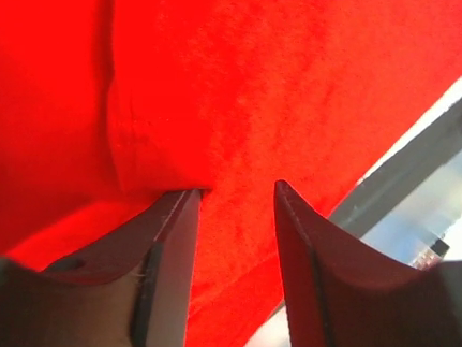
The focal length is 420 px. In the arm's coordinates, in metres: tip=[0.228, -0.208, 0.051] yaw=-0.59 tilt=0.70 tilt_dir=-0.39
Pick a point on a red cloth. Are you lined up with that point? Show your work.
Red cloth: at (122, 38)
Going straight down, the gripper lands at: (180, 134)
Error right in the image ≈ -0.016 m
Error up in the image ≈ 0.051 m
Image right, in the arm's axes = (cos(yaw), sin(yaw)) = (cos(-0.59), sin(-0.59)) = (0.831, -0.556)
Image up, in the arm's axes = (-sin(yaw), cos(yaw)) = (0.556, 0.831)
Move = error right × image right + error up × image up = -0.016 × (0.831, -0.556) + 0.051 × (0.556, 0.831) = (0.015, 0.051) m
Target = tip + move = (0.228, -0.208) + (0.015, 0.051) = (0.243, -0.157) m
Length of the move = √(0.015² + 0.051²) = 0.053 m
Lined up (within 0.02 m)? 0.053 ≥ 0.02, so no
